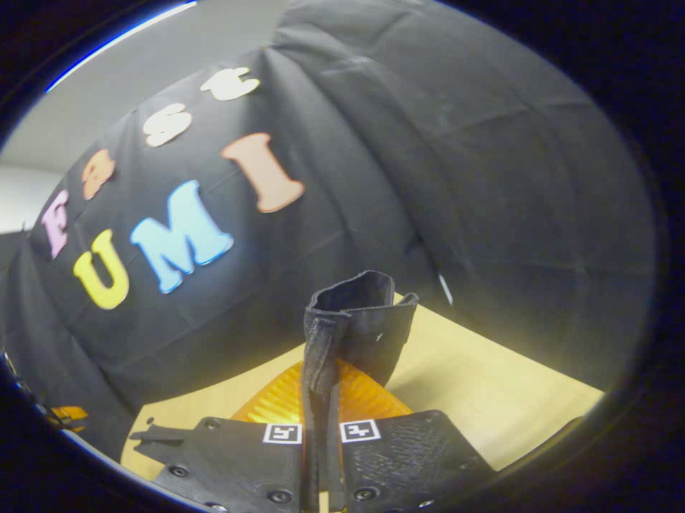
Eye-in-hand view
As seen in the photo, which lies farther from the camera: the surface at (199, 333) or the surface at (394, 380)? surface at (199, 333)
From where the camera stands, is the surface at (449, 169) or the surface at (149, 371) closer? surface at (449, 169)
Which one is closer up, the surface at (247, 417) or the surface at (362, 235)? surface at (247, 417)
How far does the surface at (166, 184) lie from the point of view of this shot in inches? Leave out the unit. 21.9
